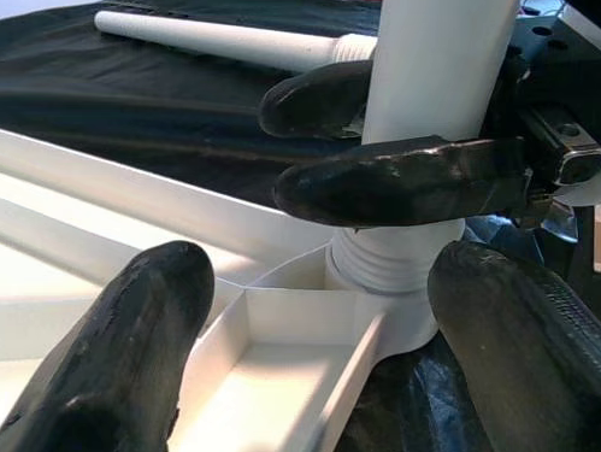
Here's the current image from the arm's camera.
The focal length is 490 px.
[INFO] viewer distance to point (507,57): 131 mm
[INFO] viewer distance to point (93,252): 218 mm
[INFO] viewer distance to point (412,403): 184 mm
